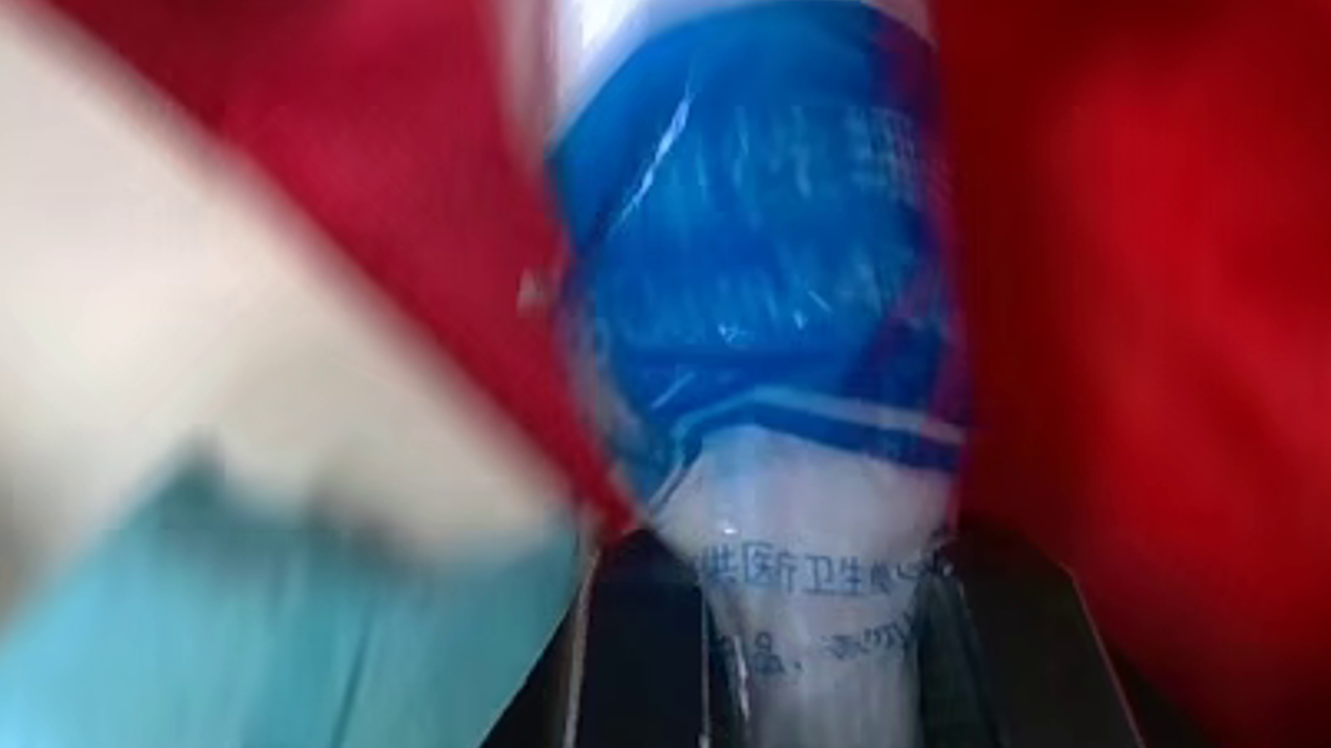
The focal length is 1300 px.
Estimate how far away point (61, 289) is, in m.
0.189
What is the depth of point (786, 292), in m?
0.079
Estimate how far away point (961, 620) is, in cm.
7.1
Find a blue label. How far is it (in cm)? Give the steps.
Pixel: (749, 180)
Edge pixels: (576, 260), (935, 227)
Apparent span = √((935 - 576)² + (260 - 227)²) = 361 px
Actual span ≈ 2.4 cm
Distance from the camera = focal length · actual span / apparent span = 1300 · 2.4 / 361 = 8.6 cm
